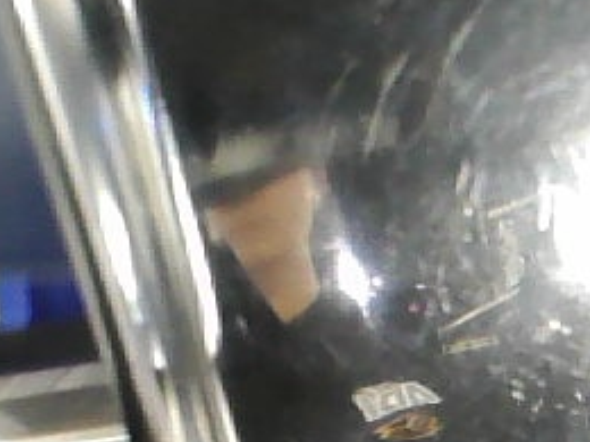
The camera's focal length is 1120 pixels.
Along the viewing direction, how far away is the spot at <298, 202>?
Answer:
Estimated at 5.9 inches.
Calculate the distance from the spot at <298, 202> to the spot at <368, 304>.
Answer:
Around 0.7 inches.
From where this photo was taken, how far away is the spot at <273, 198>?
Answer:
Estimated at 5.8 inches.
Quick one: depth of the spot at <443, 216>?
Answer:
Roughly 6.1 inches.
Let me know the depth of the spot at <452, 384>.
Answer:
Maybe 6.0 inches.
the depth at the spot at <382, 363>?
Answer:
About 5.9 inches from the camera.
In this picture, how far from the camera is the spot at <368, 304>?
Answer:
Around 5.9 inches.
